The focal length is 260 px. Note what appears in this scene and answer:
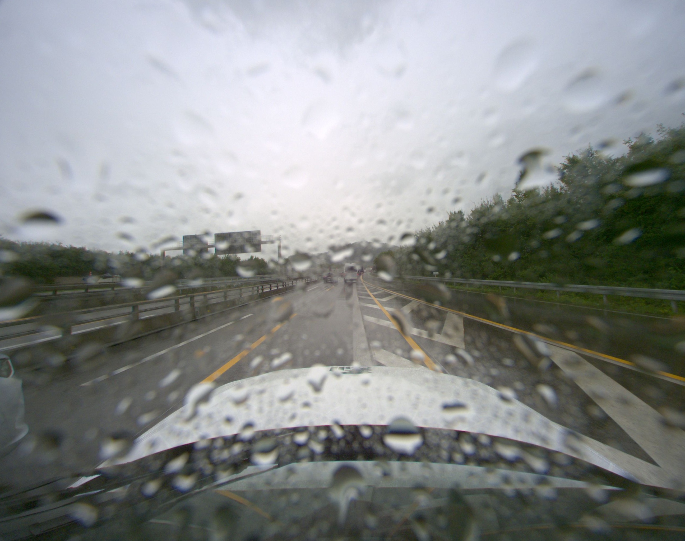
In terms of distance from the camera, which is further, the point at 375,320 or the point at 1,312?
the point at 1,312

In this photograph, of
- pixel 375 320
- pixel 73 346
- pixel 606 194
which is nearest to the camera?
pixel 73 346

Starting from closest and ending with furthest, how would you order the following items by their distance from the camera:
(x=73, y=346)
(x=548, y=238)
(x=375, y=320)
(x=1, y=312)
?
1. (x=73, y=346)
2. (x=375, y=320)
3. (x=1, y=312)
4. (x=548, y=238)

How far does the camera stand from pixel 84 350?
4989 millimetres

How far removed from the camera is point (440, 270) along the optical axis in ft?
106

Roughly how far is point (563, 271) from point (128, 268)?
5920 centimetres

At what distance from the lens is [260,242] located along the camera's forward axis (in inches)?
1926

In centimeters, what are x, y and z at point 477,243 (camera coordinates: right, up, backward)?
(1357, 267, -2677)

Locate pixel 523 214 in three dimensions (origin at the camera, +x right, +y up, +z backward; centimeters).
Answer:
(1319, 404, -1914)

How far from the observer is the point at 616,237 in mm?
12276

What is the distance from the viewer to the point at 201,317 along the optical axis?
8.88 meters

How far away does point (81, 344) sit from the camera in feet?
16.2

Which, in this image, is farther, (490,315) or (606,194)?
(606,194)

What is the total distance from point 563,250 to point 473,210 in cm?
856

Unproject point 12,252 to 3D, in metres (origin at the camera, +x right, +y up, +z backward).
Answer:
(-38.66, 1.93, -29.55)

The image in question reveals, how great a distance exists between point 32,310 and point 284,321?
11761 mm

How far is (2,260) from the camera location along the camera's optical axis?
2818cm

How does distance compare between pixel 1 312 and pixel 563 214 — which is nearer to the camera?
pixel 1 312

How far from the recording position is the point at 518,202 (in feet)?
64.5

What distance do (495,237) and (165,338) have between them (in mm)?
23505

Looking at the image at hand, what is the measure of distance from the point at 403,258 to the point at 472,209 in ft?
90.3

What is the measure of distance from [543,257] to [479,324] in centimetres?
1398

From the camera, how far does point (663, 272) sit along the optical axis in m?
12.0
